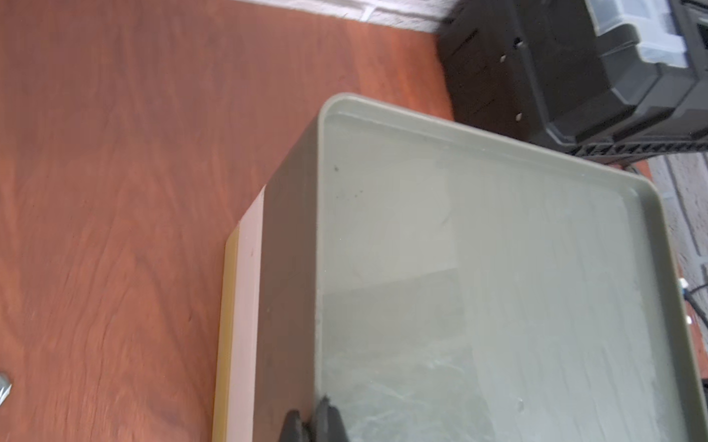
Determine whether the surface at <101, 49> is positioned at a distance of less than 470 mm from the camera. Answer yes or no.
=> yes
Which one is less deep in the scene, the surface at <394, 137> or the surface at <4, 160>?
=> the surface at <394, 137>
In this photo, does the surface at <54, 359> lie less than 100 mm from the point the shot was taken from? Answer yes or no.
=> no
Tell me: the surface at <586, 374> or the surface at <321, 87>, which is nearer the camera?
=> the surface at <586, 374>
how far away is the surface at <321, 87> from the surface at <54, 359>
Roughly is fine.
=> about 338 mm
